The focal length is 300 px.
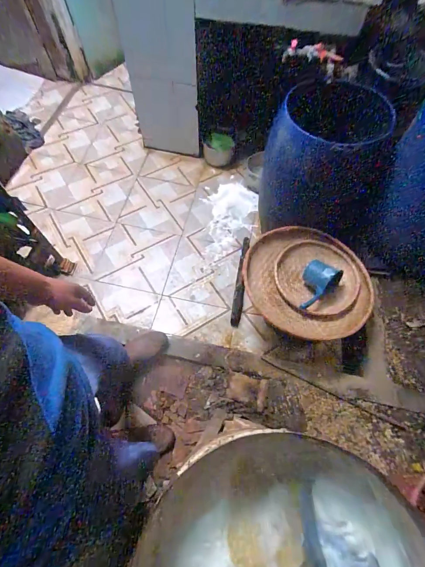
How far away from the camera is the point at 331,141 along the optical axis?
153.4 cm

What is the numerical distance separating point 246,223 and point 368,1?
1.101m

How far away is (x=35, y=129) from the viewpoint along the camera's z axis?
202.8cm

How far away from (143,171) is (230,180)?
0.598m

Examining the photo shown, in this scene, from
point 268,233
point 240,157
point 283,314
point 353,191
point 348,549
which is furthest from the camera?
point 240,157

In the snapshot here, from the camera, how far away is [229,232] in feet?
6.134

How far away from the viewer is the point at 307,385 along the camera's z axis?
4.057 feet

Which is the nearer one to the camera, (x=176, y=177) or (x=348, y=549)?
(x=348, y=549)

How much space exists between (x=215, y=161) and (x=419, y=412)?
6.063 ft

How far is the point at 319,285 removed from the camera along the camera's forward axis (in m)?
1.291

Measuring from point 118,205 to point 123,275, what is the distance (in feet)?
1.831

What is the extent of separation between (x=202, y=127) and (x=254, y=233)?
0.832 metres

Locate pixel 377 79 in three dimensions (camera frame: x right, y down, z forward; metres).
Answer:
(0.660, -0.818, 1.197)

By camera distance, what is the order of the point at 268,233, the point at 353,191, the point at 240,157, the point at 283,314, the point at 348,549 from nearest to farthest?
the point at 348,549 → the point at 283,314 → the point at 268,233 → the point at 353,191 → the point at 240,157

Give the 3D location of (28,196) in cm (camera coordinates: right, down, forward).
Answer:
(-117.5, -55.5, 190.2)

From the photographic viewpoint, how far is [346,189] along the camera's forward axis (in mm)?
1690

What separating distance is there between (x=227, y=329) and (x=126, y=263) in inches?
27.83

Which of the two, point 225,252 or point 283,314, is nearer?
point 283,314

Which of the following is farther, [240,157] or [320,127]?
[240,157]

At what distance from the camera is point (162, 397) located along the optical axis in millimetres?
1256

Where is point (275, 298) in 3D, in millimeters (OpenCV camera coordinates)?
(278, 66, 1306)

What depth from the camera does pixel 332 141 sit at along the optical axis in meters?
1.528

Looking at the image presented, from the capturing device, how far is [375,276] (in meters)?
1.474
